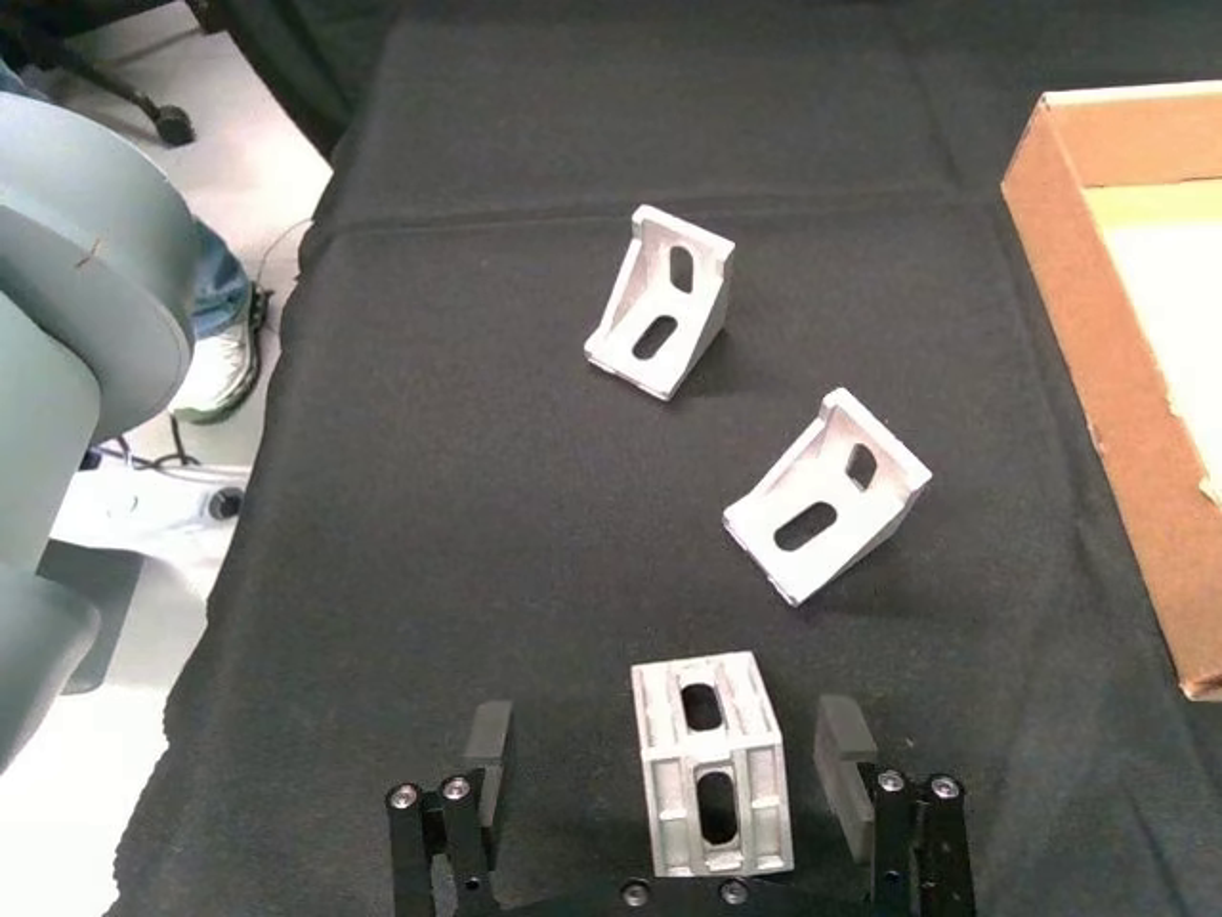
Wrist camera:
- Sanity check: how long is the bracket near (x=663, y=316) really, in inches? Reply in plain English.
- The longest side of the bracket near (x=663, y=316) is approximately 2.2 in.
